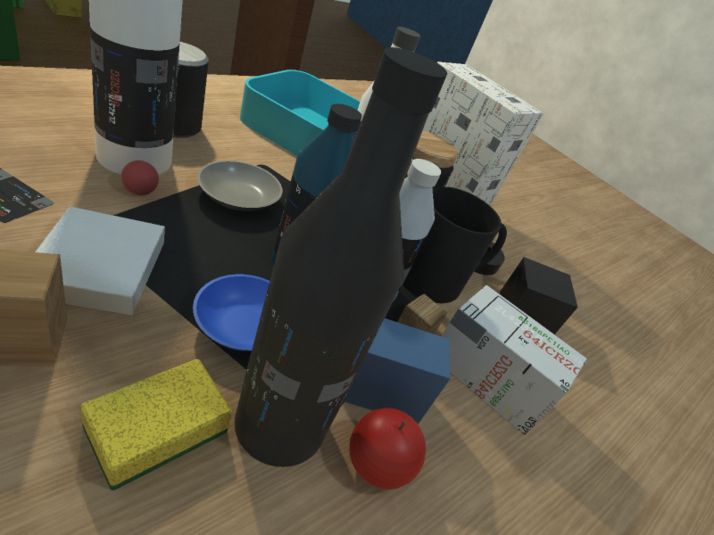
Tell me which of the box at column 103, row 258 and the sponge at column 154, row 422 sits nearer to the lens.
sponge
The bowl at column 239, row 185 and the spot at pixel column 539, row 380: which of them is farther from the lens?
bowl at column 239, row 185
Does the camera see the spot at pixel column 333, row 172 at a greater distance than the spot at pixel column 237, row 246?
no
